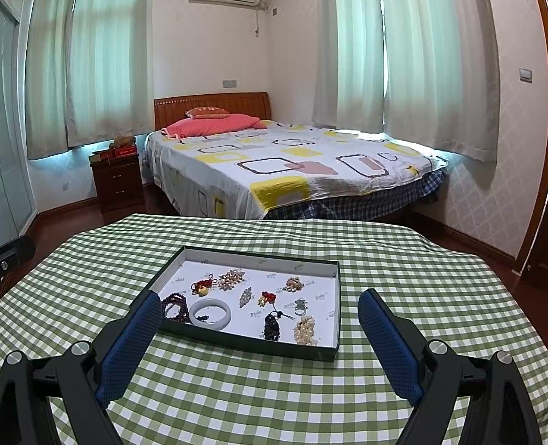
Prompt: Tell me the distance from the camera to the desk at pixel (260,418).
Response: 26 cm

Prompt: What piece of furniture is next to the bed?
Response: A small dark wooden nightstand

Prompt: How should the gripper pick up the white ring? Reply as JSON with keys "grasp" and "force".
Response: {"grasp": "pinch the band from above, with one finger inside the ring and one outside", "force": "gentle"}

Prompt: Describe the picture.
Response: A two-fingered gripper reaches over a green checked surface towards a shallow white tray with a dark rim holding a ring and small trinkets, with a bed, a nightstand and curtained windows behind.

